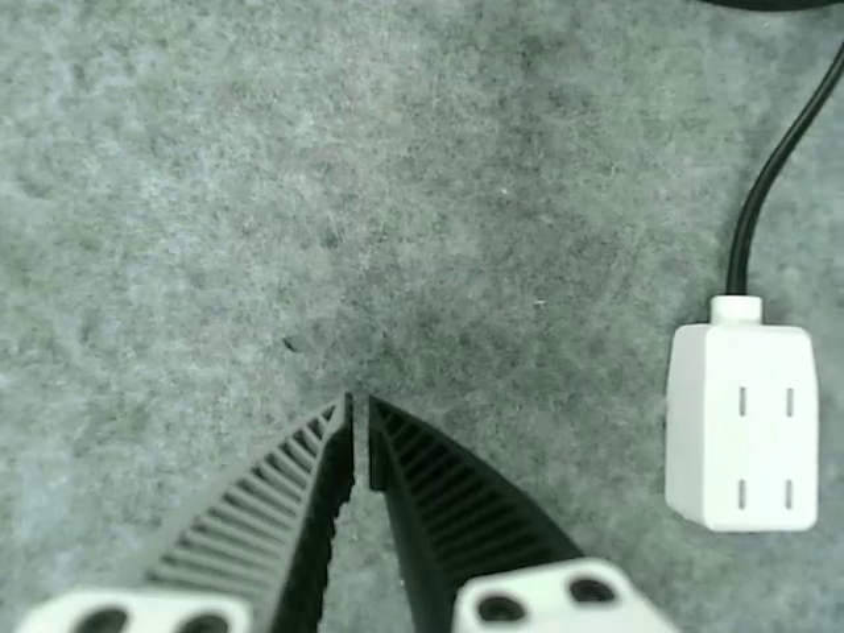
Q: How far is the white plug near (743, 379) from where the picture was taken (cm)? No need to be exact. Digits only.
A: 14
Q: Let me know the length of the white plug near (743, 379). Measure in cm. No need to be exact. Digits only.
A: 6
